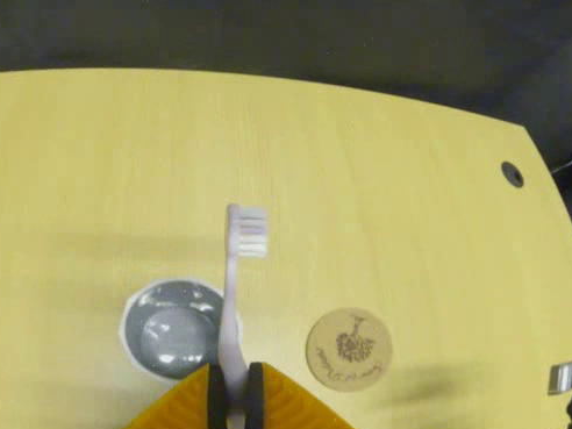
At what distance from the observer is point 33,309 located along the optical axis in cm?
29.0

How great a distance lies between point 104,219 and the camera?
1.203 feet

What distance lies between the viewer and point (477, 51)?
0.579m

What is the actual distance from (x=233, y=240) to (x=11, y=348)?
11.59 inches

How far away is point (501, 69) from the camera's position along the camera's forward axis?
0.614 m

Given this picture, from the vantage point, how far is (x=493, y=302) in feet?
1.443

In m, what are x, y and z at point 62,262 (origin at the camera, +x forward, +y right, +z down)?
(0.327, -0.228, 0.058)

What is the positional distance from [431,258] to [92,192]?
1.406 ft

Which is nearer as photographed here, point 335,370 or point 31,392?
point 31,392

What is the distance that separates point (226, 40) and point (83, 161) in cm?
32.7

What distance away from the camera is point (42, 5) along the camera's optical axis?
15.99 inches

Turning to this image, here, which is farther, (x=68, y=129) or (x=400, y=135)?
(x=400, y=135)

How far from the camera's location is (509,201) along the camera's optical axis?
56.4 cm

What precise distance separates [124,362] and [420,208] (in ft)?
1.384

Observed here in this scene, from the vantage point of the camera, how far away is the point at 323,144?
0.511 m

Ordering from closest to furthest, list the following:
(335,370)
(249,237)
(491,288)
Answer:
1. (249,237)
2. (335,370)
3. (491,288)

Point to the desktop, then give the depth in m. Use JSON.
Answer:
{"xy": [38, 228], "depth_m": 0.337}

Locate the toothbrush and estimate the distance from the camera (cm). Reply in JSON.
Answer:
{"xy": [233, 342], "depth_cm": 14.3}

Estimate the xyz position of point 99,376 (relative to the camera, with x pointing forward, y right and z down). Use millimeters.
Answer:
(279, -165, 173)

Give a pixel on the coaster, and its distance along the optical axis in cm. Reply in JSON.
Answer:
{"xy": [350, 348], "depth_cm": 35.7}

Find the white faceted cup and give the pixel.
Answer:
[172, 330]
